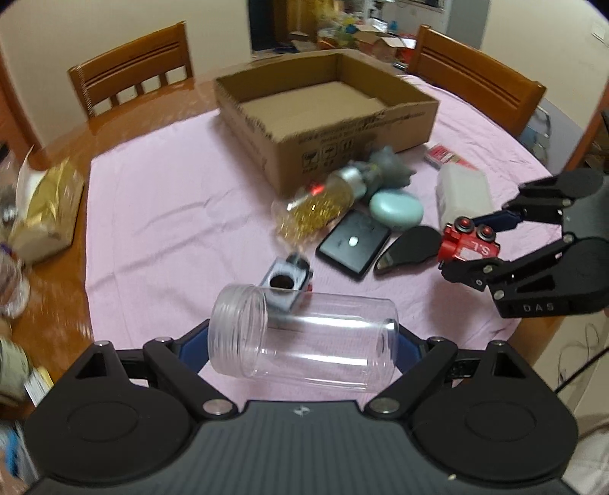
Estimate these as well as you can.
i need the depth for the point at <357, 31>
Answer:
257.5 centimeters
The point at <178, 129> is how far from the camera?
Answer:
40.3 centimeters
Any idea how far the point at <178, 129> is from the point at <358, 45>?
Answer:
337.2 centimeters
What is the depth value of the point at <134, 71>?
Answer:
60.9 centimeters
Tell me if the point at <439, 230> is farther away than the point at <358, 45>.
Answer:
no
